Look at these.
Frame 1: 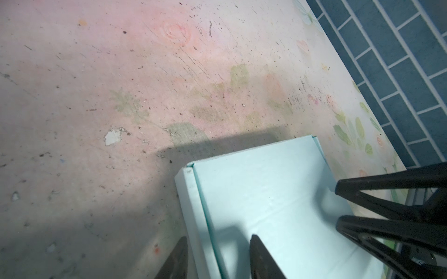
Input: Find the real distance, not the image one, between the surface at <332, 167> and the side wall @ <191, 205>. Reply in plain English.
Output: Around 0.252 meters, point to point.
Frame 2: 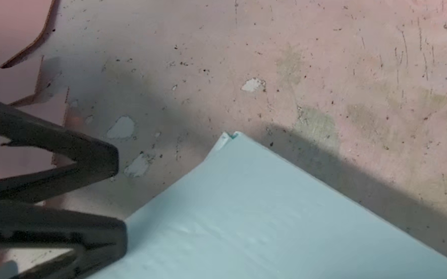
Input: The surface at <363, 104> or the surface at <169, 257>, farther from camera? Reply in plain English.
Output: Farther: the surface at <363, 104>
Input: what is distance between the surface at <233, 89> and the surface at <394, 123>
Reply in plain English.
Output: That's roughly 0.118 meters.
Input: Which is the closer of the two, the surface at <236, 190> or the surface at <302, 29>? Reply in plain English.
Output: That's the surface at <236, 190>.
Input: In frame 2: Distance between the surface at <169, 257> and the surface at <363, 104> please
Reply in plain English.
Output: Somewhere around 0.143 meters.
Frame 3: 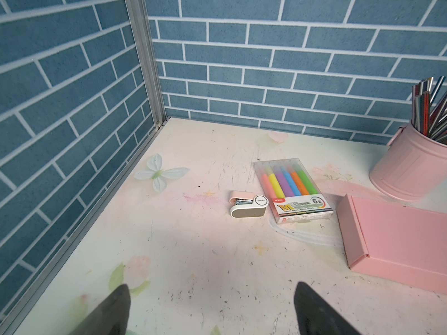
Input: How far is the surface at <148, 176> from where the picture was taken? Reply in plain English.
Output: It's roughly 0.404 meters from the lens.
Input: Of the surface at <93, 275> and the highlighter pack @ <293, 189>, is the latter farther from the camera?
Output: yes
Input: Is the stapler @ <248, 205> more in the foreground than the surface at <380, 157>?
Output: yes
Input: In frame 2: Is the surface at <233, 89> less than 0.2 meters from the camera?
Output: no
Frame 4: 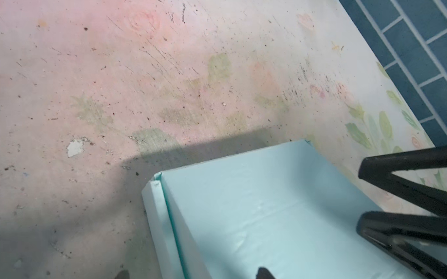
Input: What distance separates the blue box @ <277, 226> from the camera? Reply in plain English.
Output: About 0.132 meters from the camera.
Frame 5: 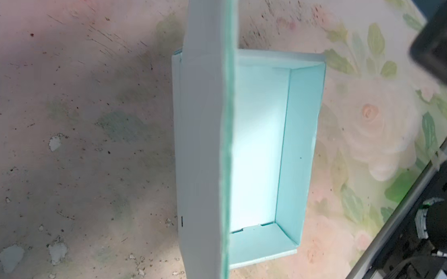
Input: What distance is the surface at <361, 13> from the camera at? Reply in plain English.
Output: Approximately 0.440 meters.
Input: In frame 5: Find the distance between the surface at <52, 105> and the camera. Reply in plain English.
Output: The camera is 0.268 meters from the surface at <52, 105>.
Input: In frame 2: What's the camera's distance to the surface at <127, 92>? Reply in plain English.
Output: It's about 0.303 meters away.
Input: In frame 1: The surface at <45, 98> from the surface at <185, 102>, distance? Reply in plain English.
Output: Best guess: 0.105 meters.
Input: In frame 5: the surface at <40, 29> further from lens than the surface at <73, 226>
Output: yes
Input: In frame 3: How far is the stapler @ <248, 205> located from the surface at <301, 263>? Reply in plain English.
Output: Around 0.113 meters.
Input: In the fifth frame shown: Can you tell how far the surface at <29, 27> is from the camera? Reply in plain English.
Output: The depth is 0.287 meters.
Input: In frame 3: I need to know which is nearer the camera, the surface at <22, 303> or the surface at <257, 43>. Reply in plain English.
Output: That would be the surface at <22, 303>.
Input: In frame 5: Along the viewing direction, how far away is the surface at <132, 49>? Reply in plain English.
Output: Its depth is about 0.312 meters.
